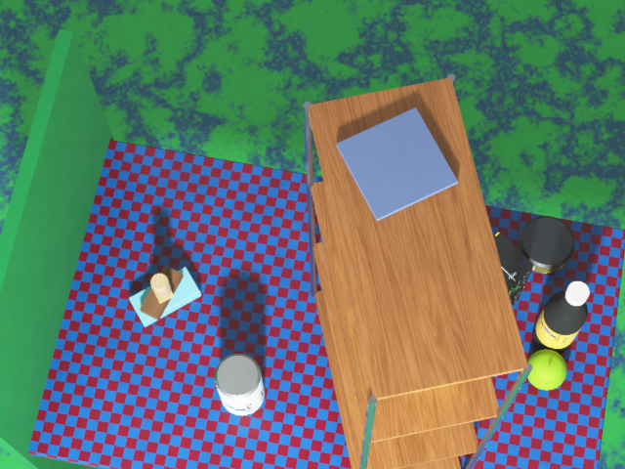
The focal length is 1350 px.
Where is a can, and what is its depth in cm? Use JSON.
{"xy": [239, 384], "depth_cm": 190.2}
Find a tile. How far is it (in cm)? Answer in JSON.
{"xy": [396, 163], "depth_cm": 139.6}
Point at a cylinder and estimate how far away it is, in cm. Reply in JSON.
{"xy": [160, 285], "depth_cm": 197.9}
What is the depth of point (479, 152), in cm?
314.2
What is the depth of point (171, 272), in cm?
204.5
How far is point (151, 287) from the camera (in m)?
2.02
